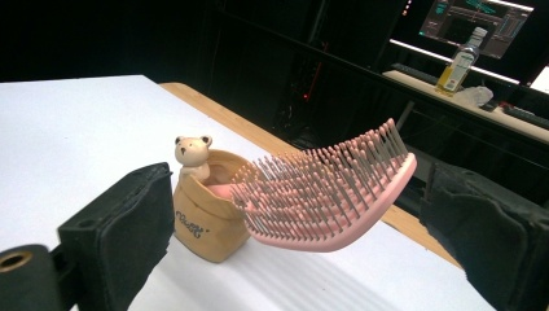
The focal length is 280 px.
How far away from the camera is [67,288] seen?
0.055 meters

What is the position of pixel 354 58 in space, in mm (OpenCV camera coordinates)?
(443, -533, 1532)

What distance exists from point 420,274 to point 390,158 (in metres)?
0.268

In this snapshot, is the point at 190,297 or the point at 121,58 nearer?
the point at 190,297

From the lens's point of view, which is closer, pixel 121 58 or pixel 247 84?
pixel 121 58

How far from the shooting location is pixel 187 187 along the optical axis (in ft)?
0.759

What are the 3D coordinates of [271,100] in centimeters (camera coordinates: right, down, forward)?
(-1.1, -31.6, 158.8)

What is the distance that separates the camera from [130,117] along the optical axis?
427mm

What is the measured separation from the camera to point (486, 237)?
0.066 m

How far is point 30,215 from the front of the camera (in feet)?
0.795

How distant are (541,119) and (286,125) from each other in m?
1.255

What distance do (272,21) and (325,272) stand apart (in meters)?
1.470

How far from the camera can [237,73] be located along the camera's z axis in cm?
160.1

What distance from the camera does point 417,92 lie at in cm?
95.9

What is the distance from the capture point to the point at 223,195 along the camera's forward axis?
0.241 metres

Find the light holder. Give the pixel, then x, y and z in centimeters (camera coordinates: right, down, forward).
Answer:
(203,219), at (-5.7, 5.2, 23.2)

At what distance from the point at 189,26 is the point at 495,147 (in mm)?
1625

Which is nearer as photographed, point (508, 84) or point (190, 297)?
point (190, 297)
